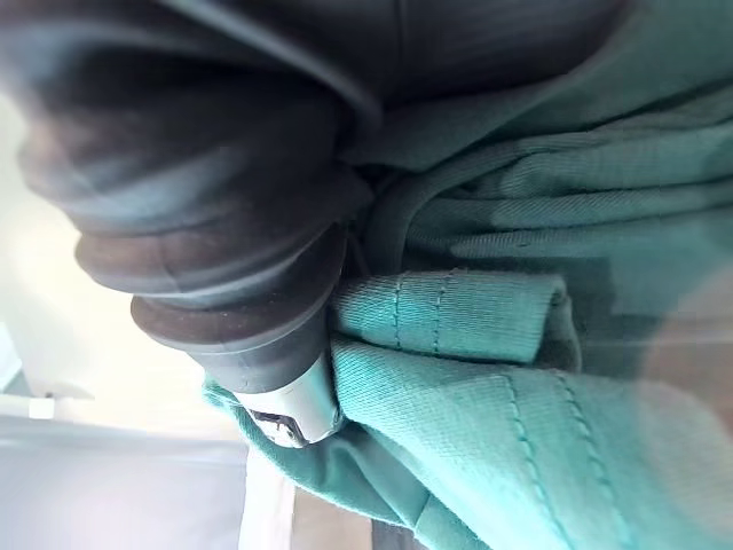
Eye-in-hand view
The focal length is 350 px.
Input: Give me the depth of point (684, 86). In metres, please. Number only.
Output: 0.080
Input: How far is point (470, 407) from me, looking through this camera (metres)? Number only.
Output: 0.068
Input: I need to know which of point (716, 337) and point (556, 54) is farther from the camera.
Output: point (716, 337)
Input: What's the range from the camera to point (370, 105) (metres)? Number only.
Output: 0.065
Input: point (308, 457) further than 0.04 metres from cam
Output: yes
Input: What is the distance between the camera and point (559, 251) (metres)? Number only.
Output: 0.084
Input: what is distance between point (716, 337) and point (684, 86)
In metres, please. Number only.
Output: 0.064
